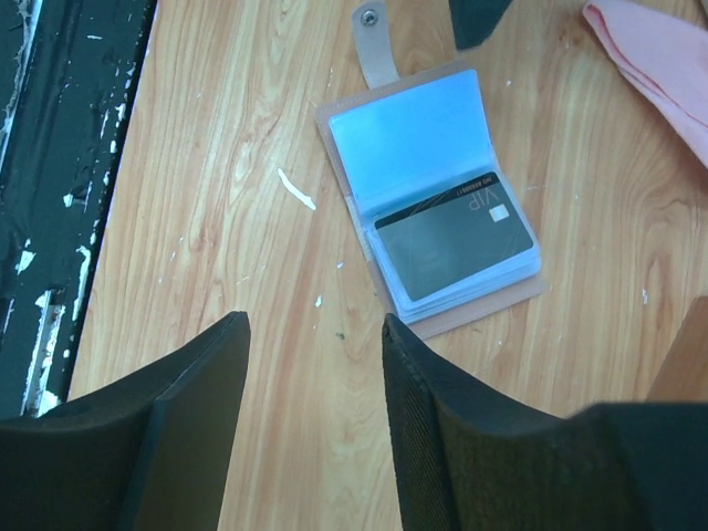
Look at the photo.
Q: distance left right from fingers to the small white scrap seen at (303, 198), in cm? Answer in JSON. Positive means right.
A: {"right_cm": -1.1}
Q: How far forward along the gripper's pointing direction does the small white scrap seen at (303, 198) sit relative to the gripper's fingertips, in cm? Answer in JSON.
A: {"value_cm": 14.4}
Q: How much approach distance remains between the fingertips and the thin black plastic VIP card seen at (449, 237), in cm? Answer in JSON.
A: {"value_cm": 11.7}
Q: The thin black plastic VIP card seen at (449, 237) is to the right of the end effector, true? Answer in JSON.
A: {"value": true}
